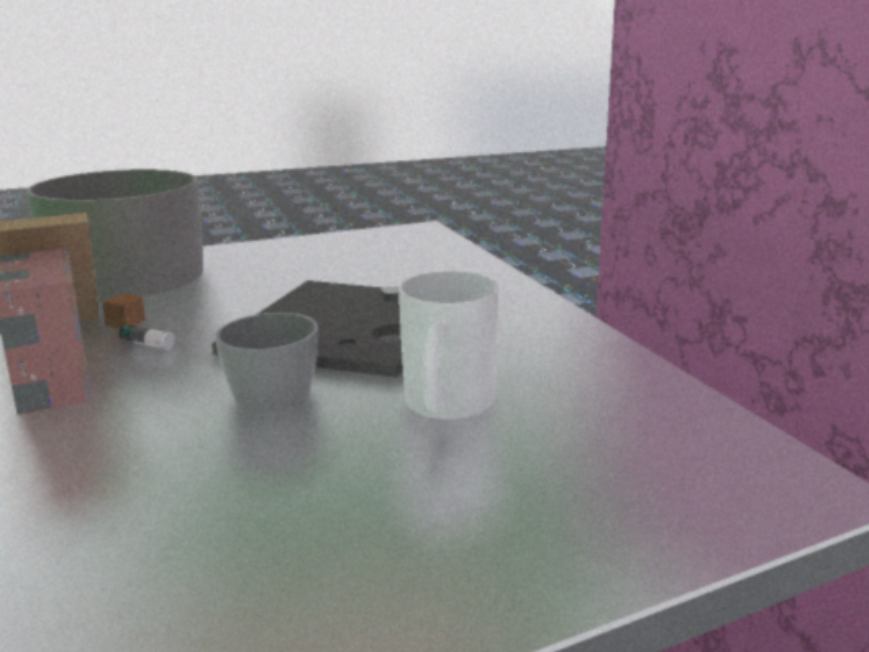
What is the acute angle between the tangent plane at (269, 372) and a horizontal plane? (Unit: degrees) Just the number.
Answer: 83
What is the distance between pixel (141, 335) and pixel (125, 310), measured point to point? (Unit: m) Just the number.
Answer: 0.051
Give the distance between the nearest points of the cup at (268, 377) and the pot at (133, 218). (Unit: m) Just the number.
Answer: 0.241
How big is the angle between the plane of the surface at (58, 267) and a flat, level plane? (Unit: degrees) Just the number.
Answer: 0
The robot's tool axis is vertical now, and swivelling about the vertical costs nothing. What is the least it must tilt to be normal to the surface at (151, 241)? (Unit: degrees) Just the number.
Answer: 88
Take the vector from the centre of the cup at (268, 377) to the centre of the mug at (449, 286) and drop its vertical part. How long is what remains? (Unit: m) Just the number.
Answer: 0.134
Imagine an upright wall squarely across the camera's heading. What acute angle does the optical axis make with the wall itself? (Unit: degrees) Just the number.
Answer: 68
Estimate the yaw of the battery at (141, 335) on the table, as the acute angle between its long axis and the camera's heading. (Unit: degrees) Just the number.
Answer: 63
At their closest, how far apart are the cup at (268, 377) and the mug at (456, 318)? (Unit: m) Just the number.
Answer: 0.063
